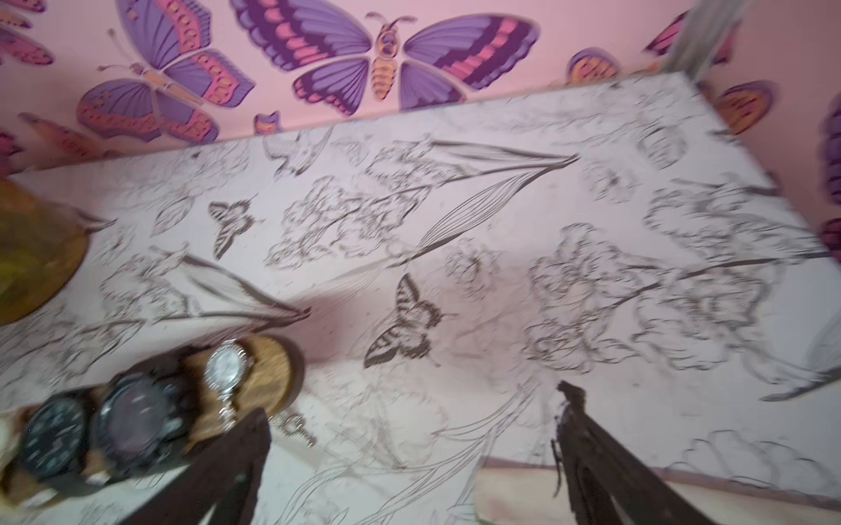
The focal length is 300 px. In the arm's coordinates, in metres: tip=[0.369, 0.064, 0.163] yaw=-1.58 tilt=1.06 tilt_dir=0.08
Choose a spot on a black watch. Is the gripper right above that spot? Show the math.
Black watch: pixel (147, 414)
Where the gripper would land: (447, 450)
Offset right in the picture ≈ -0.167 m
Offset up in the picture ≈ 0.012 m
Picture right, in the arm's axes = (cos(yaw), sin(yaw)) = (cos(-1.58), sin(-1.58)) = (-0.009, -1.000)
Picture up, in the arm's axes = (-sin(yaw), cos(yaw)) = (1.000, -0.009)
Move = offset right * picture right + offset up * picture up = -0.167 * (-0.009, -1.000) + 0.012 * (1.000, -0.009) = (0.014, 0.167) m
Goal = tip + move = (0.369, 0.064) + (0.014, 0.167) = (0.383, 0.231) m
Length of the move = sqrt(0.014^2 + 0.167^2) = 0.168 m
Lined up (within 0.02 m)? 0.168 >= 0.02, so no
